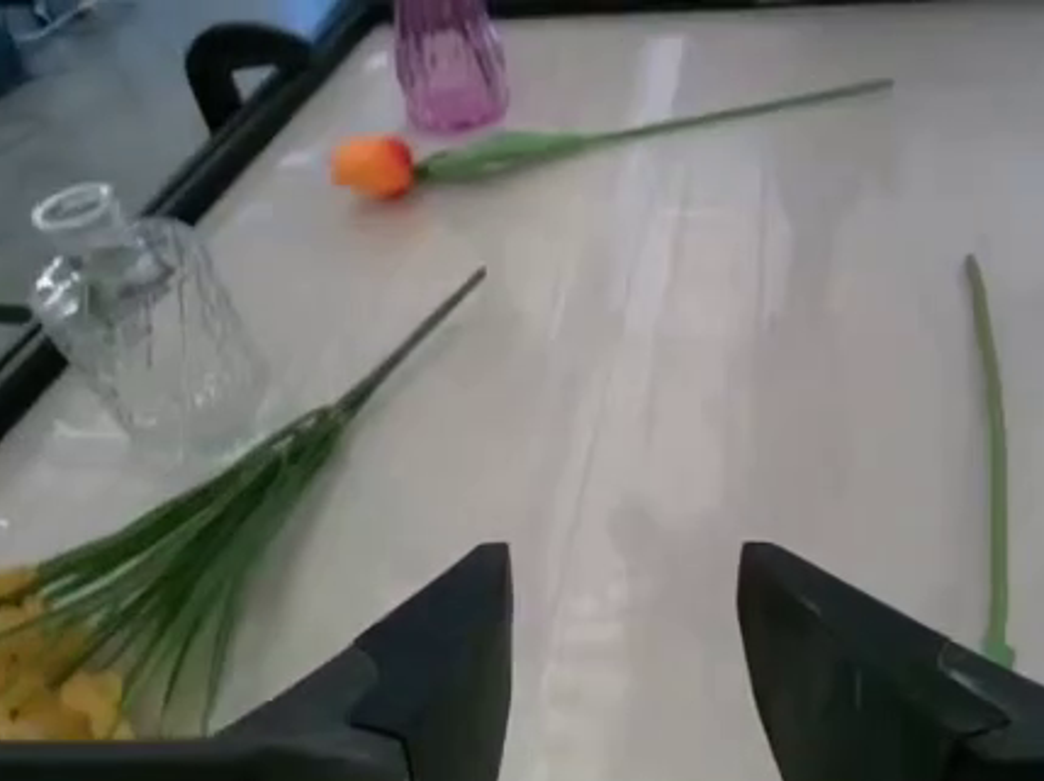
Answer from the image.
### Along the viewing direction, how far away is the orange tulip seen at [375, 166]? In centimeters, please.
Around 42.8 centimeters.

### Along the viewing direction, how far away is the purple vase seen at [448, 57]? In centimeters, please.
Around 47.1 centimeters.

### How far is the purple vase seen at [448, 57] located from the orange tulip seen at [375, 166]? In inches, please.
Just about 3.9 inches.

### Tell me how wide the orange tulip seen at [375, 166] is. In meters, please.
Approximately 0.043 meters.

